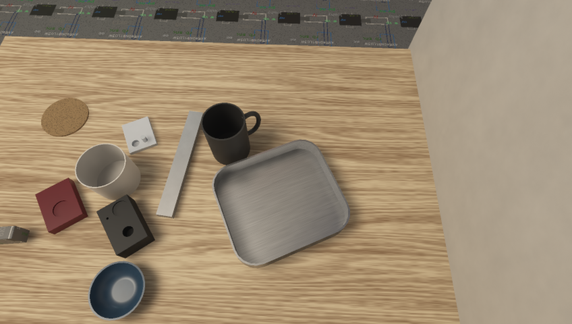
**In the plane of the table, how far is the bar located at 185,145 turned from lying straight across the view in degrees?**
82 degrees

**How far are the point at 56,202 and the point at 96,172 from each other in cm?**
9 centimeters

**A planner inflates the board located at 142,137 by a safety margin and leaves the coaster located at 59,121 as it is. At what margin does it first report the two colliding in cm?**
9 centimeters

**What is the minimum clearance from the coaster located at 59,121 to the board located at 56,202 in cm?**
12 centimeters

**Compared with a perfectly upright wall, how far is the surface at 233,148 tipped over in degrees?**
0 degrees

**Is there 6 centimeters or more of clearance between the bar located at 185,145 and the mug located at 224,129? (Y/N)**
N

